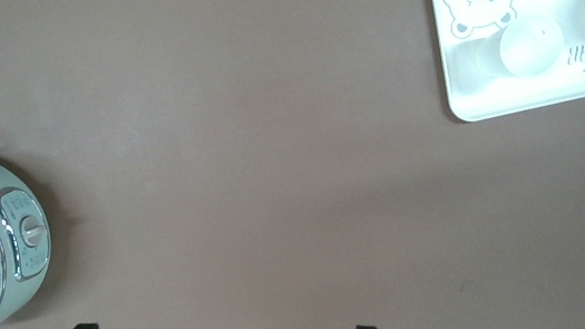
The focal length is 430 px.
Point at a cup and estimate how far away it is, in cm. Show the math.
Location: (527, 47)
Edges: (528, 16), (535, 75)
Apparent size = √((535 - 528)² + (75 - 16)²) = 59 px
Physical size ≈ 7.8 cm
Distance from the camera = focal length × physical size / apparent size = 430 × 7.8 / 59 = 56.8 cm
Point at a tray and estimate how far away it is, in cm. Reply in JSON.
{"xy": [473, 97], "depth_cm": 61.4}
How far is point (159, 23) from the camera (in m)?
0.60
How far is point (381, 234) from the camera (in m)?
0.65
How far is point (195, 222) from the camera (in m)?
0.64
